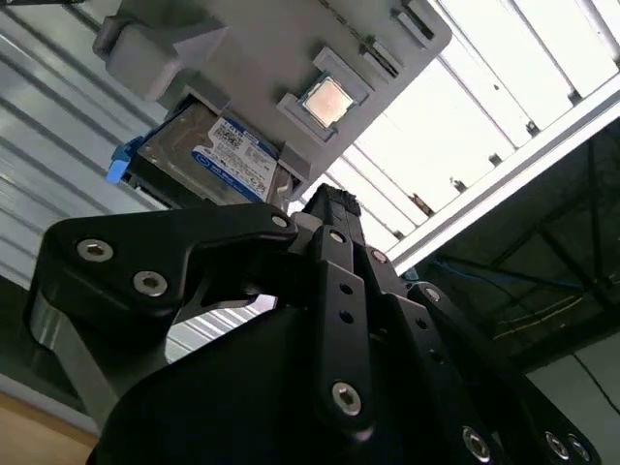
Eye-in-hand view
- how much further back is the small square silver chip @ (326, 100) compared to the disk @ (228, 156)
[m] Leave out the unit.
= 0.044
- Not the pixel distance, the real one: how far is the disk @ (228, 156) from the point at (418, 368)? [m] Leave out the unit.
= 0.228
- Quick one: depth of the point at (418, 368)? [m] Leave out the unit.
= 0.082
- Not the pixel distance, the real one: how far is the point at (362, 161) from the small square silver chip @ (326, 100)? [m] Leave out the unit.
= 0.075
